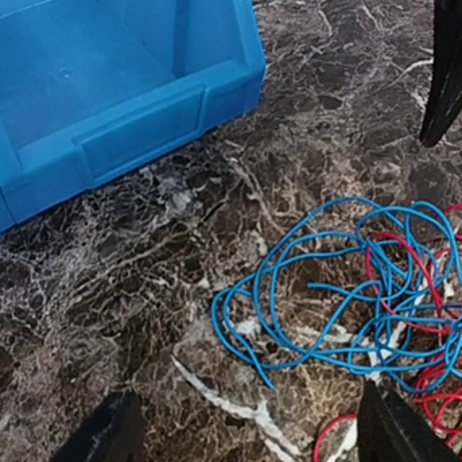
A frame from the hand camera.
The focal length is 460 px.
Input: Centring the blue bin at x=94, y=14 horizontally in the frame: does it need to travel right or left?
Output: Right
Input: Assuming the fingertips can cover 82cm in a straight line, is the three-compartment bin at x=28, y=38 too far for them to reach? (yes/no)
Output: No
